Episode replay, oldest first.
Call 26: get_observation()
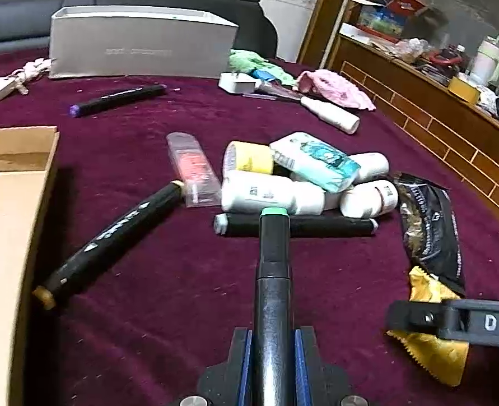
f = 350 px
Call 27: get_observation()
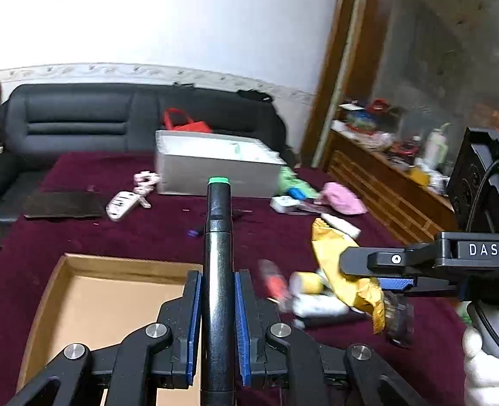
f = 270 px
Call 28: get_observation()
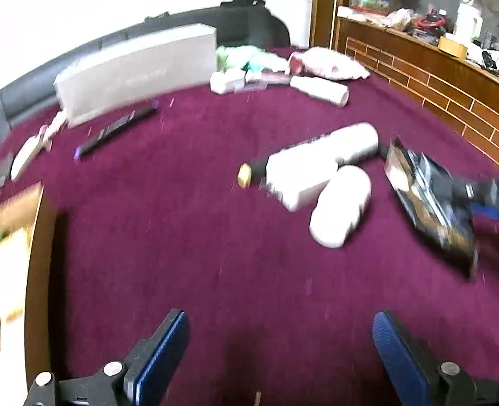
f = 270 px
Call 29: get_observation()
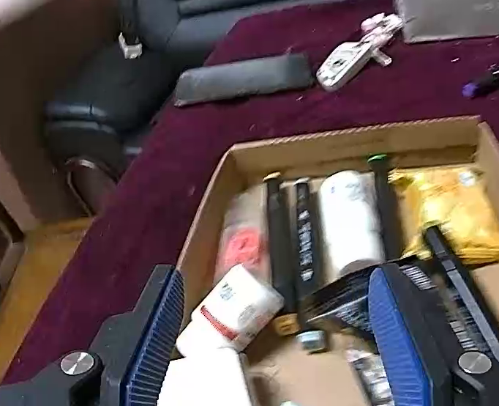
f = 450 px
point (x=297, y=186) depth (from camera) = 13.0 inches
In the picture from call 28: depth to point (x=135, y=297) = 6.7 inches
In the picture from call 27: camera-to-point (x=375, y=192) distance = 50.4 inches
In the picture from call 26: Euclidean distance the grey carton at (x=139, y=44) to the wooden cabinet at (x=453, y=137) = 37.9 inches
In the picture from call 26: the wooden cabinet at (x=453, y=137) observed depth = 38.1 inches
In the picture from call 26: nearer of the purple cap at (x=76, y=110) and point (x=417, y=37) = The purple cap at (x=76, y=110)
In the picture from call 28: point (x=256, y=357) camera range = 5.4 inches
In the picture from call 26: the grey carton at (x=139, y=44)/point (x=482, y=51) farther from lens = Point (x=482, y=51)
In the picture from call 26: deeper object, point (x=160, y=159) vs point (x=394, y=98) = Point (x=394, y=98)
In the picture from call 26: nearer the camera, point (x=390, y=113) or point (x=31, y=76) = Point (x=31, y=76)
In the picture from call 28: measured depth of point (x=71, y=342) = 5.6 inches
